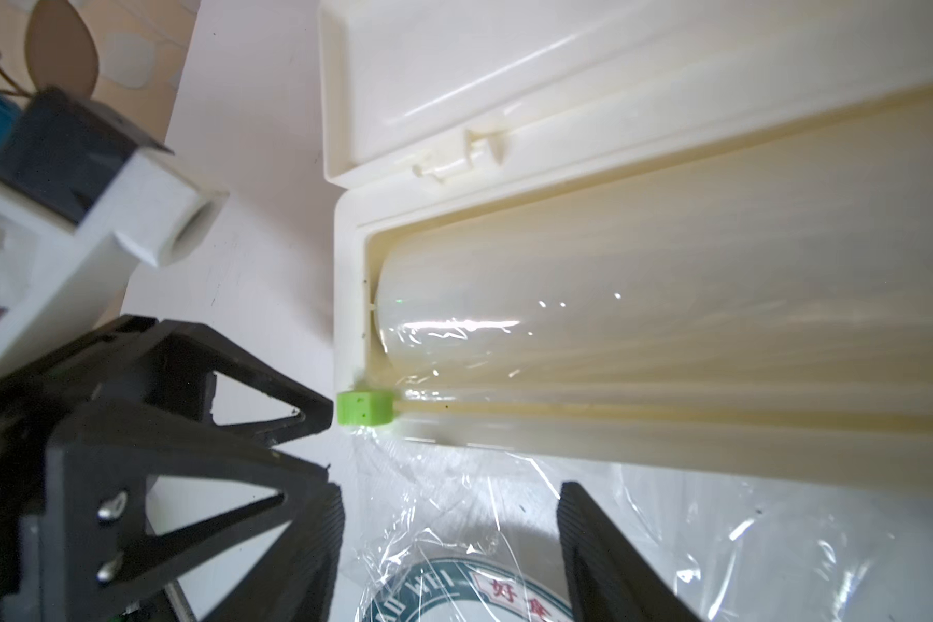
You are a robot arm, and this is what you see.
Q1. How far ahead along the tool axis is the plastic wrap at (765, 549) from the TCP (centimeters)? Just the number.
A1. 1.4

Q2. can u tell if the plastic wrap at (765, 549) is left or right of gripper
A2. right

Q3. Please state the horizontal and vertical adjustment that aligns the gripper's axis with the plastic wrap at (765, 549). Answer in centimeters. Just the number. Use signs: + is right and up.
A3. 11.6, -4.1

